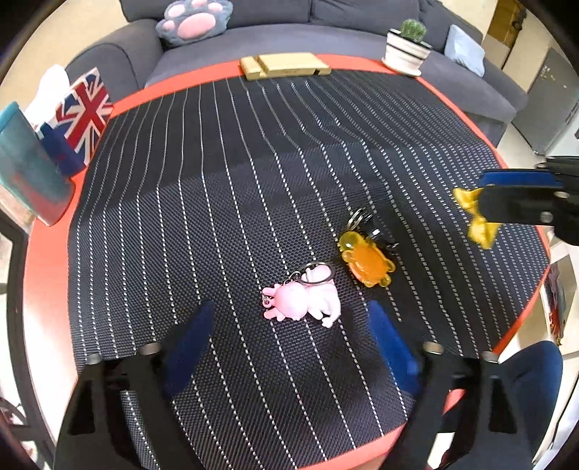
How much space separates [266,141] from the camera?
7.36 inches

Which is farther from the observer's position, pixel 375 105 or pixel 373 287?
pixel 375 105

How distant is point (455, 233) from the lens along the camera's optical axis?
0.536 ft

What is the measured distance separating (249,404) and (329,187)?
163 millimetres

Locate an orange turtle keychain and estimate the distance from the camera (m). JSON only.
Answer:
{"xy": [366, 260], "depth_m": 0.136}

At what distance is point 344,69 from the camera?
0.286 metres

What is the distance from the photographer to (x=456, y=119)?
0.261m

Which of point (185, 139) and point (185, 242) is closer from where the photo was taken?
point (185, 242)

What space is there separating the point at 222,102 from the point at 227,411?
302 millimetres

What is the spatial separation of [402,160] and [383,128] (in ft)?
0.175

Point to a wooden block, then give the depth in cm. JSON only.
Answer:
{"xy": [285, 65], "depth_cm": 24.7}

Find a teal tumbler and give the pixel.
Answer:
(25, 166)

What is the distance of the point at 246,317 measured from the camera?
0.423ft

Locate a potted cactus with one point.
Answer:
[406,47]

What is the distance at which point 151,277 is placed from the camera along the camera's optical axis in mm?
134

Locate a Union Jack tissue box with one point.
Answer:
(77,119)

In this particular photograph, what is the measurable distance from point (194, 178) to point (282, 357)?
0.147m

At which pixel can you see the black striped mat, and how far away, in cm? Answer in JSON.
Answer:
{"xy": [235, 162], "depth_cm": 17.0}

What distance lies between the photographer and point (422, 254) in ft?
0.502

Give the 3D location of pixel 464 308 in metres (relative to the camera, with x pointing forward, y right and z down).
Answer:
(0.135, 0.141, 0.052)

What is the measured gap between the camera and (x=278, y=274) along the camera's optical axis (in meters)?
0.142

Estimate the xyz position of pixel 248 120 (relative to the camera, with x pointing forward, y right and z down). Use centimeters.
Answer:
(20.4, -4.6, -13.1)

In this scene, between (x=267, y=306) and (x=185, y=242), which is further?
(x=185, y=242)
